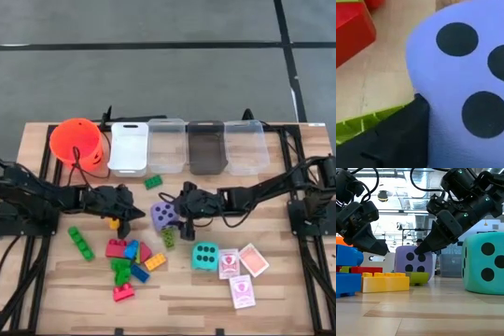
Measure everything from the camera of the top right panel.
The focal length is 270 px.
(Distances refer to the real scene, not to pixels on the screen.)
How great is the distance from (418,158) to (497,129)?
28 mm

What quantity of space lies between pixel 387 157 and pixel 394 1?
182 mm

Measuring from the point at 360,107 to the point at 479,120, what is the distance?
113mm

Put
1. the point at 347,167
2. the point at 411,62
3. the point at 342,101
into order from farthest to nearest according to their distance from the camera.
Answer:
the point at 342,101, the point at 411,62, the point at 347,167

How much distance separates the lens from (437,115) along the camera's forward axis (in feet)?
0.32

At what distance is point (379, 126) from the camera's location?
0.08 metres

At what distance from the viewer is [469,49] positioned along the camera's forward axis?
0.10 metres

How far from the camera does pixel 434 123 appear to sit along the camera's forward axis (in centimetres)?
9.6

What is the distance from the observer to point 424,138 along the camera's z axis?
0.10 meters

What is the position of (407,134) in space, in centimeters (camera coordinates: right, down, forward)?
(-0.3, 1.4, 8.1)

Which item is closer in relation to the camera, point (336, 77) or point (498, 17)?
point (498, 17)

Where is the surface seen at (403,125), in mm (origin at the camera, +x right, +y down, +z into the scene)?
(-4, 12, 83)

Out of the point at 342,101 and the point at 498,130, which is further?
the point at 342,101

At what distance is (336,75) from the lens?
0.670ft

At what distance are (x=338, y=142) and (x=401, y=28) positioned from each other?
9.7 cm

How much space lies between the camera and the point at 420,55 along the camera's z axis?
0.11 m

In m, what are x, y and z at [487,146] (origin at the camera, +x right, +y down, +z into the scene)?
(0.022, 0.021, 0.089)

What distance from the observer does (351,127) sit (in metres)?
0.16

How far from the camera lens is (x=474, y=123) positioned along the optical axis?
9.2cm

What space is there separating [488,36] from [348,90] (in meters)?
0.12

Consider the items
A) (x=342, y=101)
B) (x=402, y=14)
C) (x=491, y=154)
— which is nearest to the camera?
(x=491, y=154)

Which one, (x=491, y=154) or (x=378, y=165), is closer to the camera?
(x=378, y=165)

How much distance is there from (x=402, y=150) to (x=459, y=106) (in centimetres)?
2.6
